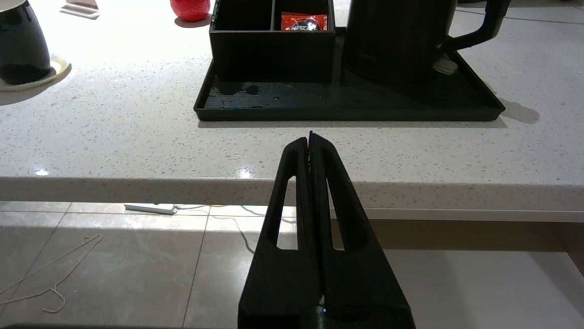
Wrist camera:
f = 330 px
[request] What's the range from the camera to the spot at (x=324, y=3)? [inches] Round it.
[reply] 18 inches.
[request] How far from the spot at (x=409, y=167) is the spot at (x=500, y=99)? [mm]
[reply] 194 millimeters.
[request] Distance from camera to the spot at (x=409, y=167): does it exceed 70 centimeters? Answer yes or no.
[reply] No.
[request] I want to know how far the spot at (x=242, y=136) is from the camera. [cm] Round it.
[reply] 34 centimeters.
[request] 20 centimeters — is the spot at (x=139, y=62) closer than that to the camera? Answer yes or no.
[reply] No.
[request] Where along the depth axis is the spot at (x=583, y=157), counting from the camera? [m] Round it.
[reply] 0.32 meters.
